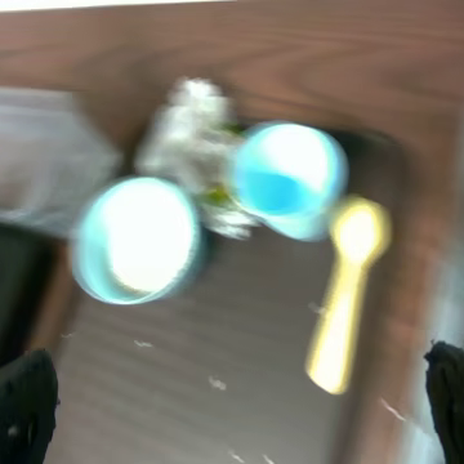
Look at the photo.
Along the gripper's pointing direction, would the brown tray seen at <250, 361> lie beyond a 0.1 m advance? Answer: Yes.
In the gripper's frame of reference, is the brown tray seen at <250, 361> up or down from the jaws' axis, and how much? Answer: 0.177 m down.
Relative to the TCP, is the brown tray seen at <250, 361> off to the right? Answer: Yes.
